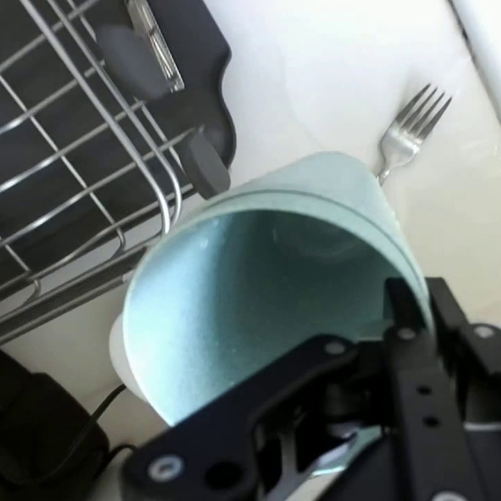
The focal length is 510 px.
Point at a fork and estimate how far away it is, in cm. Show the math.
Position in the image: (403, 143)
Edge pixels: (391, 122), (422, 143)
Size in pixels = sqrt((422 - 391)^2 + (143 - 122)^2) = 37 px
Real size: about 2.8 cm
Depth = focal length * real size / size in pixels = 510 * 2.8 / 37 = 38.6 cm
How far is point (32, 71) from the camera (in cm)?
34.8
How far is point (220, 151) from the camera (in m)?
0.38
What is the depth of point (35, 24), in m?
0.33
